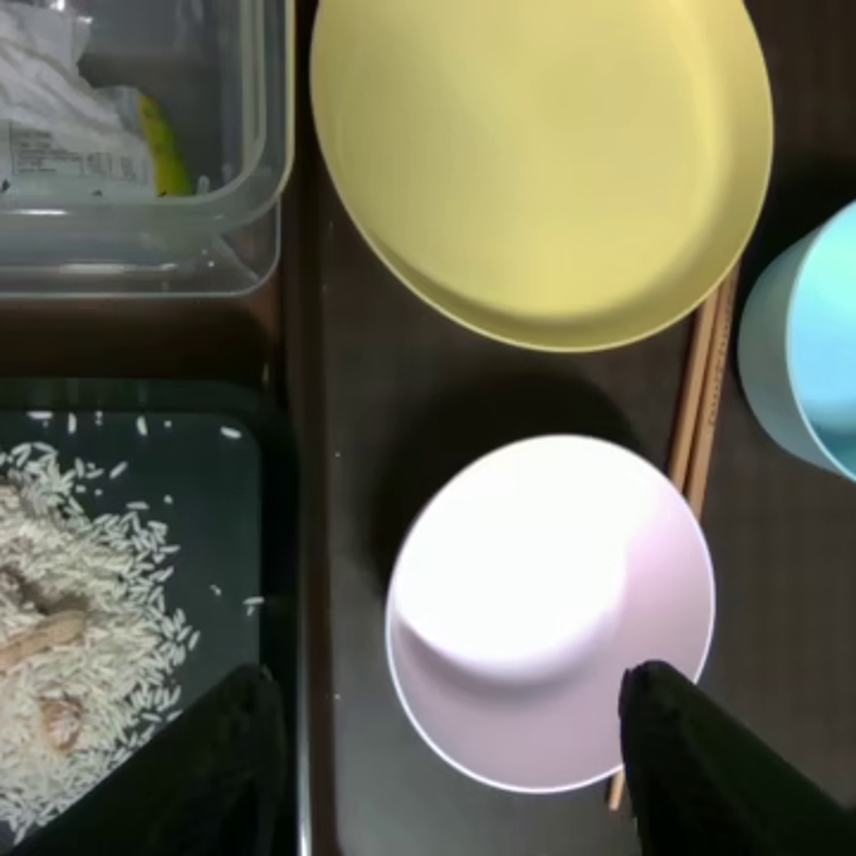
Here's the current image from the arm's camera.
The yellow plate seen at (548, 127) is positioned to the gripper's right.
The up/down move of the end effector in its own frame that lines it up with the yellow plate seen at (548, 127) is 4.6cm up.
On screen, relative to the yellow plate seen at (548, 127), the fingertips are lower.
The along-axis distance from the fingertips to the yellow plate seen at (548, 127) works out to 25.6cm.
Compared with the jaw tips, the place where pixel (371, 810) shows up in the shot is lower.
